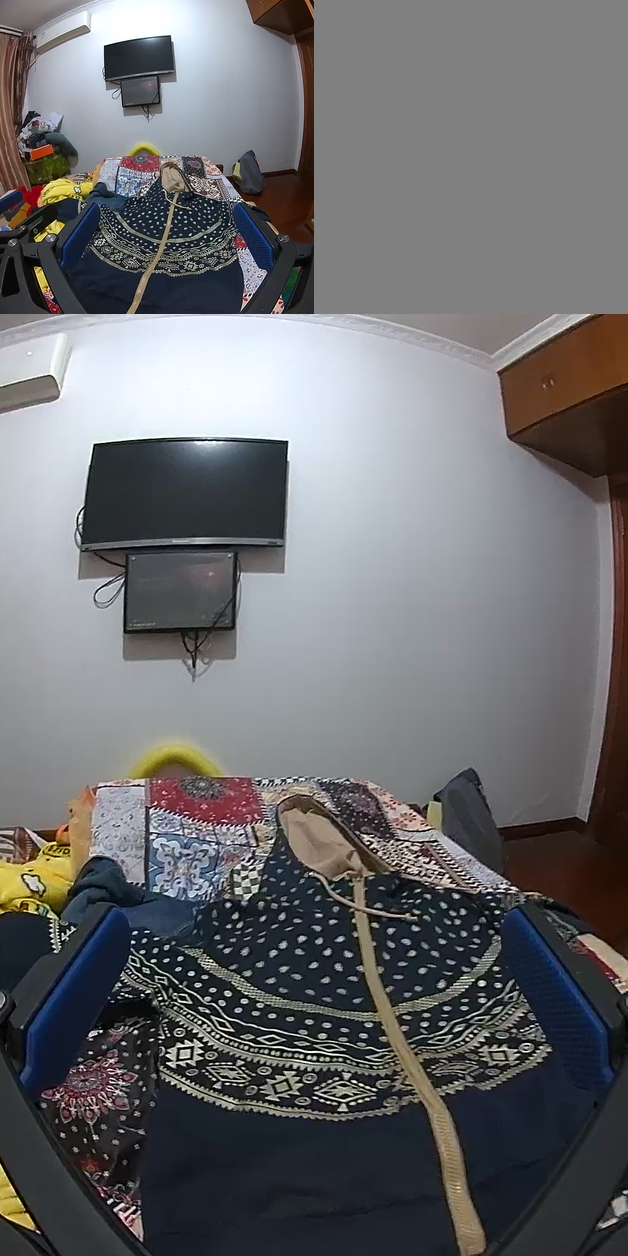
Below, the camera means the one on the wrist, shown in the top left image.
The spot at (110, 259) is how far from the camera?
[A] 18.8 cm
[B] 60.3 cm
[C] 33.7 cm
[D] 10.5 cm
C
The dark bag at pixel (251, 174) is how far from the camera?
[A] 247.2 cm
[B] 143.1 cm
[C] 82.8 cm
B
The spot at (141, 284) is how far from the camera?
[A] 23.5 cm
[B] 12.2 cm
A
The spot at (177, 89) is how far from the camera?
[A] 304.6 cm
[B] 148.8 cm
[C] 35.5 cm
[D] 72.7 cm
B
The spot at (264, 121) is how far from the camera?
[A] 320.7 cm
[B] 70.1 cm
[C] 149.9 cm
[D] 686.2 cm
C
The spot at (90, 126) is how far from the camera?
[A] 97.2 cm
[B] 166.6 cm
B
